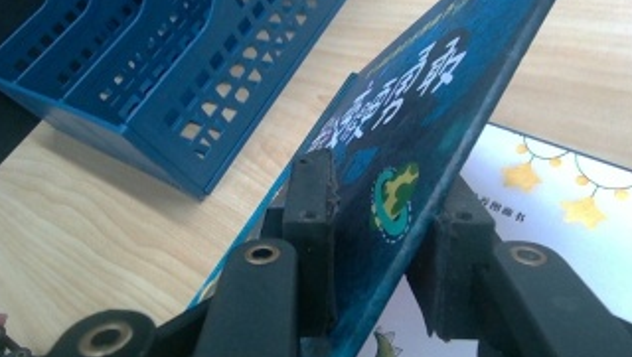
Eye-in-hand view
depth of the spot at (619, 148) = 0.230 m.
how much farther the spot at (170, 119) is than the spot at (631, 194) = 0.075 m.
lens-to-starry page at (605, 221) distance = 0.214 m.
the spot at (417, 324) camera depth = 0.224 m.
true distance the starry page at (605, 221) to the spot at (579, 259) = 0.025 m.
